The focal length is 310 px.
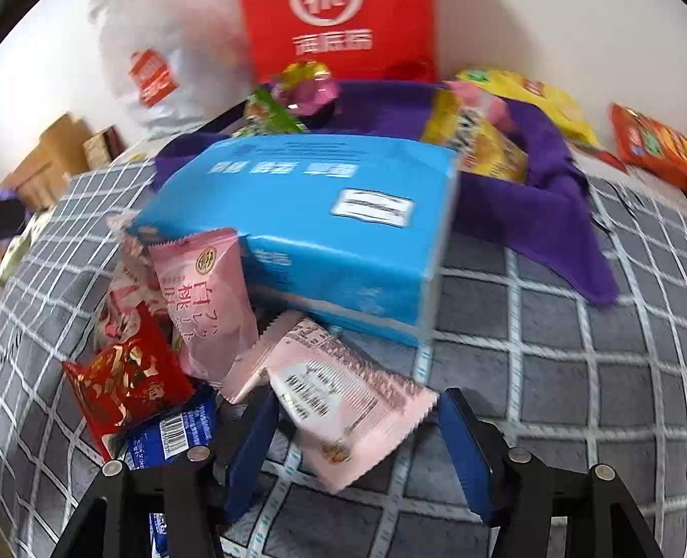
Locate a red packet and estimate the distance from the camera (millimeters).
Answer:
[125,383], 106 millimeters

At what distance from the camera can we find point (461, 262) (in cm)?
16.0

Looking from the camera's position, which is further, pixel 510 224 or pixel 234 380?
pixel 510 224

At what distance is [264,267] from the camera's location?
0.120 metres

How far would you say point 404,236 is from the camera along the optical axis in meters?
0.098

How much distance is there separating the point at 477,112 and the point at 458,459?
18.5cm

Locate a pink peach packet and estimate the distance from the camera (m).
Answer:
(206, 302), 0.110 m

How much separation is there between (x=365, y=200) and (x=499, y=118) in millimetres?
182

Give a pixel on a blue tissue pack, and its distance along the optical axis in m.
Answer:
(313, 221), 0.108 m

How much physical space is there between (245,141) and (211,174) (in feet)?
0.109

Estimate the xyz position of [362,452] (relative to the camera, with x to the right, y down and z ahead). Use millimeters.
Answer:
(6, 60, 96)

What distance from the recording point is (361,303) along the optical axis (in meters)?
0.113

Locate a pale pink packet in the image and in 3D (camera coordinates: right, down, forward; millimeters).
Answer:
(343,399), at (0, 43, 106)

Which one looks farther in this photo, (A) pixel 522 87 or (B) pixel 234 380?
(A) pixel 522 87

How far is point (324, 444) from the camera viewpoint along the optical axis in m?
0.099

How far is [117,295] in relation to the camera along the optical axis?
0.142 m

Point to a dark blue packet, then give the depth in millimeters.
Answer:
[170,439], 102 millimeters

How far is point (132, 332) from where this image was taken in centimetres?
11.9

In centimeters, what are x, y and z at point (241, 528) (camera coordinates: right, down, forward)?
(-4.0, 9.1, 8.3)

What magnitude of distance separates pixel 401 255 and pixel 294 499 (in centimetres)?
9.6

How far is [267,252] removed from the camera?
0.111 metres
